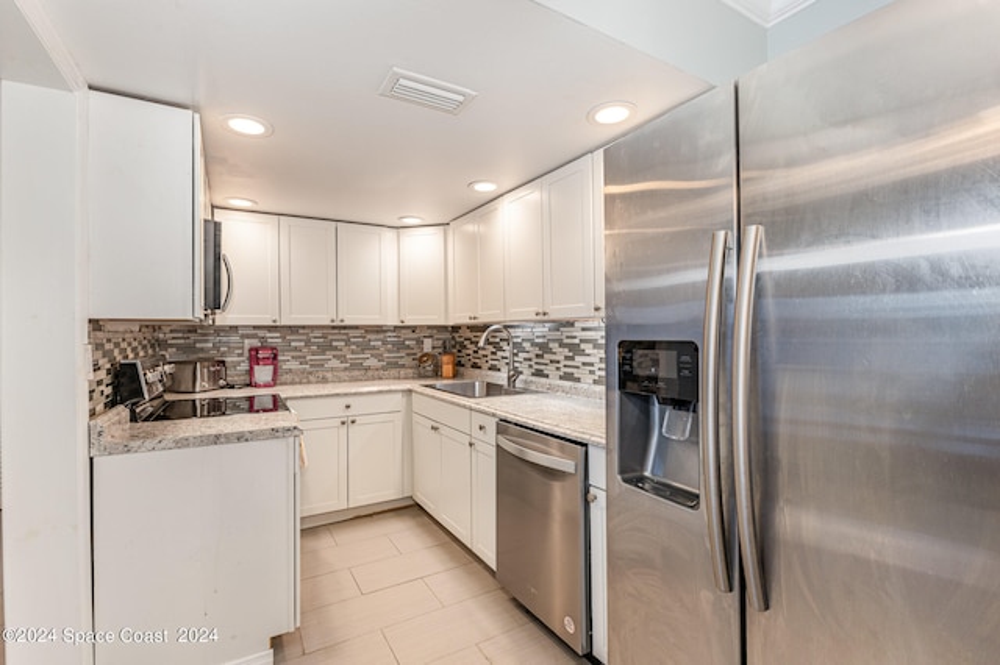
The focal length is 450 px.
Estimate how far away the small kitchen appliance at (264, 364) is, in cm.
336.1
